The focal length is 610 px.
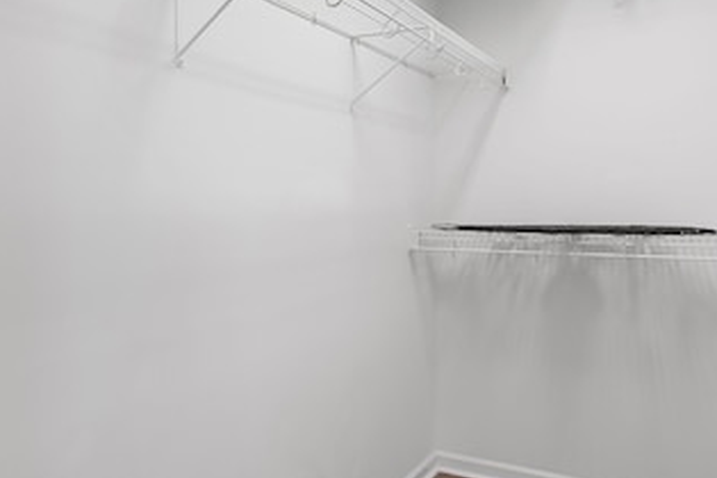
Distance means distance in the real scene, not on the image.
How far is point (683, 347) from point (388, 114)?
1.42 meters

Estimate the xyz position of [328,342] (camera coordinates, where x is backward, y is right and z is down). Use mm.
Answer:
(-1995, -103, 331)

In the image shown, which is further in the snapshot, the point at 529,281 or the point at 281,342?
the point at 529,281

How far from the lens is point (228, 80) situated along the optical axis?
1.52 meters

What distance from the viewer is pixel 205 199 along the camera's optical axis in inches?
57.4

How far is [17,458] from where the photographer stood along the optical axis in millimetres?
1046

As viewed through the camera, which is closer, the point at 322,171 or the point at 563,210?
the point at 322,171

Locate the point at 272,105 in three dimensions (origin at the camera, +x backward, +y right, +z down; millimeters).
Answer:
(-1691, -247, -374)

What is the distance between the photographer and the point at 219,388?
1523 millimetres

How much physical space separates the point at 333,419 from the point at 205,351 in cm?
70

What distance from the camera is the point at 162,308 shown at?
1.34m

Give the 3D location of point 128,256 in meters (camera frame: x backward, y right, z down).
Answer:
(-1.25, -0.48, 0.03)

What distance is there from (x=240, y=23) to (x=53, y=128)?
0.64 metres

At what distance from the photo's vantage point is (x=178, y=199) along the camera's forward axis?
1375 millimetres

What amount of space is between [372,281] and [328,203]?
1.38 feet

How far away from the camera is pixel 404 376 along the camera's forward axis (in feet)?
8.29

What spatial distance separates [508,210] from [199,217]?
1598mm

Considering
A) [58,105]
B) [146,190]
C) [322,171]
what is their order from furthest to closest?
[322,171]
[146,190]
[58,105]

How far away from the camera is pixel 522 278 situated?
2.65 m

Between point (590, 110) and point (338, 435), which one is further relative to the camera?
point (590, 110)

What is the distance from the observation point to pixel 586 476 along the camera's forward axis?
8.49 feet

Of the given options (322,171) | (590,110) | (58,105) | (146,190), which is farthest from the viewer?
(590,110)

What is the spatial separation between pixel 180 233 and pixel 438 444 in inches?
73.8
